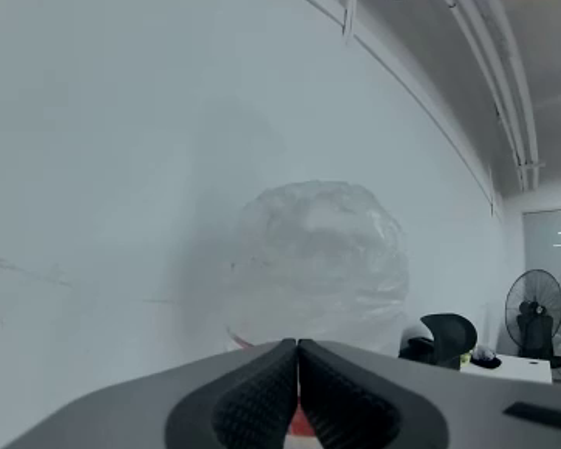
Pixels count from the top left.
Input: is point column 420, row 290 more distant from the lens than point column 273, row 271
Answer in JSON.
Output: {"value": true}
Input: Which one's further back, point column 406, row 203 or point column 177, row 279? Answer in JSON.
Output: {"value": "point column 406, row 203"}
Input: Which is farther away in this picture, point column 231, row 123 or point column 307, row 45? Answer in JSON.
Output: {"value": "point column 307, row 45"}
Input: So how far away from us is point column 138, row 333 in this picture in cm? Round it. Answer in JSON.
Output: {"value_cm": 32}
